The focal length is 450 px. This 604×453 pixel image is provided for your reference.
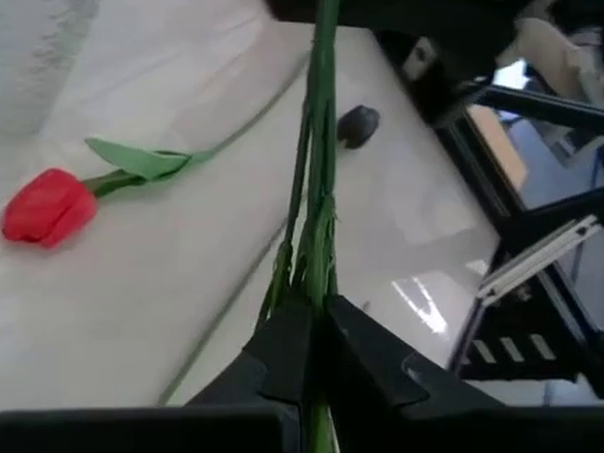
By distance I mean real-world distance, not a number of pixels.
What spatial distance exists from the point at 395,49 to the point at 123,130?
0.35 m

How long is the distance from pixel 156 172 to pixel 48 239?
78 mm

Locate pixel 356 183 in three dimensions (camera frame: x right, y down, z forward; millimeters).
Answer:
(50, -40, 429)

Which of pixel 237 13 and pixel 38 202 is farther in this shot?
pixel 237 13

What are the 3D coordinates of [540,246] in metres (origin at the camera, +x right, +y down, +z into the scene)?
(0.267, 0.022, 0.520)

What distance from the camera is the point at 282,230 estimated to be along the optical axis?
35.3cm

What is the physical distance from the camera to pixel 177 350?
0.27 meters

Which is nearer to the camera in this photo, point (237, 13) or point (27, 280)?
point (27, 280)

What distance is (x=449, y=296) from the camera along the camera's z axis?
478 millimetres

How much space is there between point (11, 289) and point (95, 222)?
5.8cm

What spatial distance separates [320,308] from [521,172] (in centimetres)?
64.9

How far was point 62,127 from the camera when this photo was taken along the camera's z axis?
0.860 ft

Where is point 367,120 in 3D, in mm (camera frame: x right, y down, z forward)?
(58, -95, 414)

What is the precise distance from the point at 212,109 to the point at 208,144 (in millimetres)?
30

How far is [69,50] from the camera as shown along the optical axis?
19.6 cm

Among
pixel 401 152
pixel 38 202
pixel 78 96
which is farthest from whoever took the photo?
pixel 401 152

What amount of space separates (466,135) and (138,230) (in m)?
0.43

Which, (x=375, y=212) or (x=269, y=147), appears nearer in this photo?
(x=269, y=147)

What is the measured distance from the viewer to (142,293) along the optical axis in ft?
0.88

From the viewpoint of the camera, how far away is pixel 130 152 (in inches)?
9.95

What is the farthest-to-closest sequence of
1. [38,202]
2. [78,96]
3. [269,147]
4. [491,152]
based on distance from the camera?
1. [491,152]
2. [269,147]
3. [78,96]
4. [38,202]

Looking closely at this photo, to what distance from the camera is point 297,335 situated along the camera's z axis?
8.1 centimetres

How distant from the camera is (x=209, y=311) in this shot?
29.3cm
